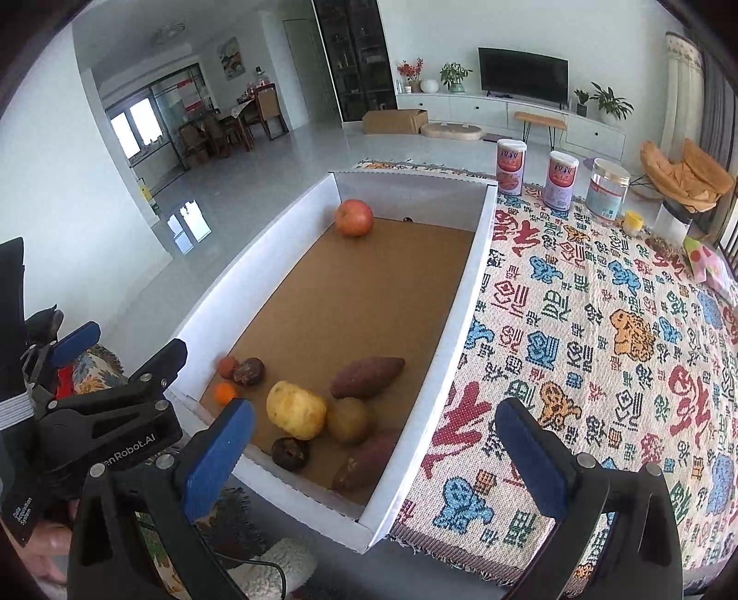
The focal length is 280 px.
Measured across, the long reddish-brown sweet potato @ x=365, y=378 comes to 0.064 m.
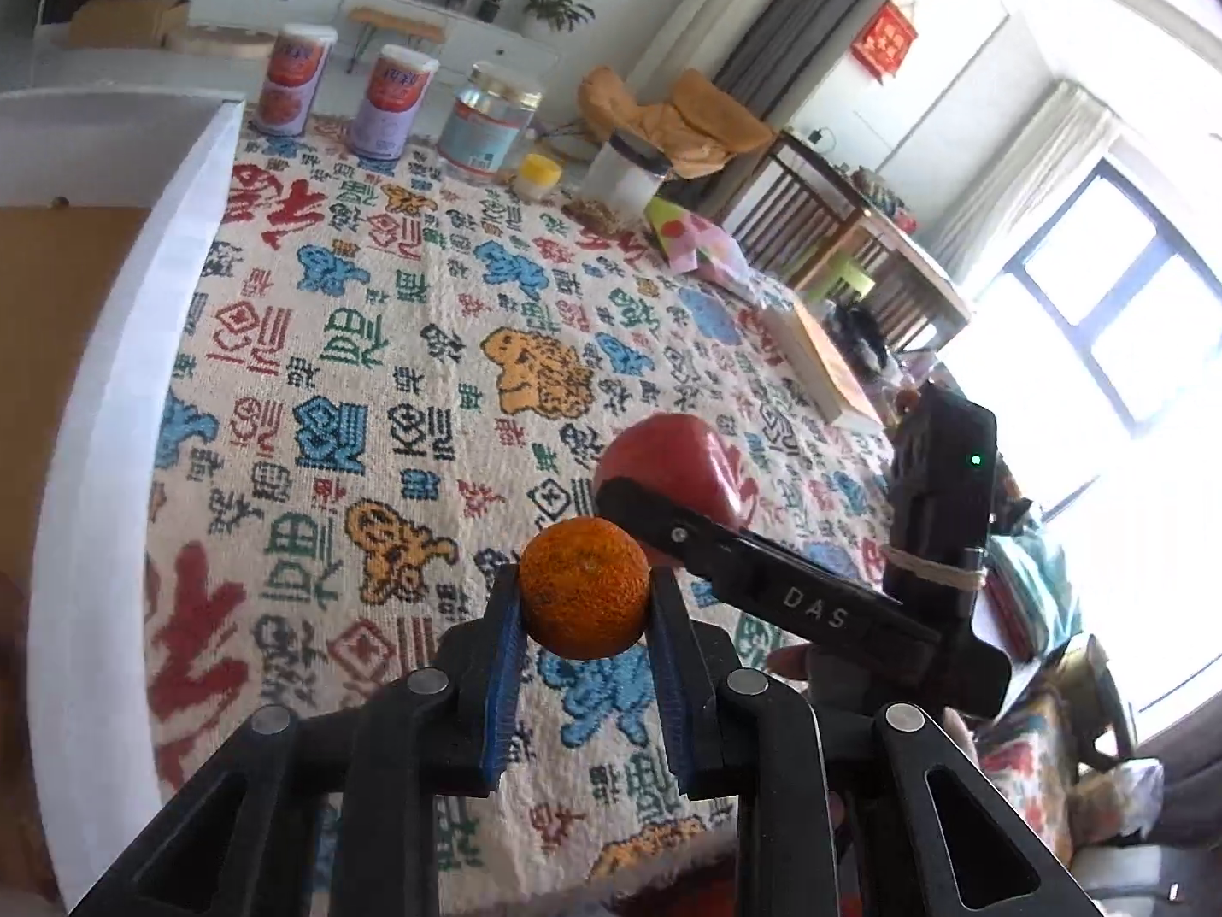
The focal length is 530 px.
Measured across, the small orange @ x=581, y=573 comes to 0.028 m.
